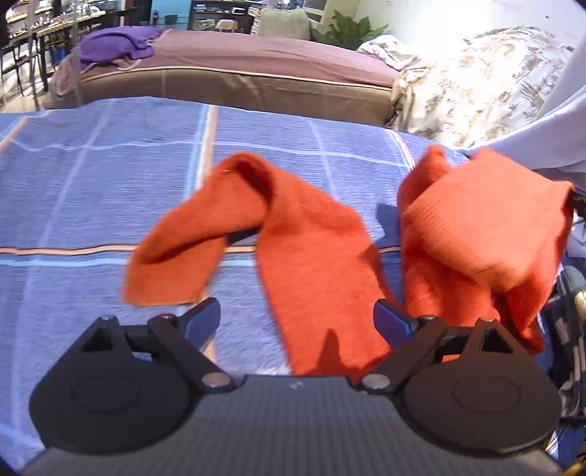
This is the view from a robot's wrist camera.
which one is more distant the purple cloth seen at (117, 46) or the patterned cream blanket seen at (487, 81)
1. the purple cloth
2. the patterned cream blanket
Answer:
2
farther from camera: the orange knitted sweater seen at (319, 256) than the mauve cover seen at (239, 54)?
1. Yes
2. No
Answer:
2
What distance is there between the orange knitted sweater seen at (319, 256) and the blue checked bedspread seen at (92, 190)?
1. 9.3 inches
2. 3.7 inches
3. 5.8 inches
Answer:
1
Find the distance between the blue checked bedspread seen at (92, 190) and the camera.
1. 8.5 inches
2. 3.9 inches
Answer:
1
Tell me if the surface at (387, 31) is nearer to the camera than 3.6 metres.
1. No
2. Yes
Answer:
2
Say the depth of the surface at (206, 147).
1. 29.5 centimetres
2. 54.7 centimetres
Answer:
1
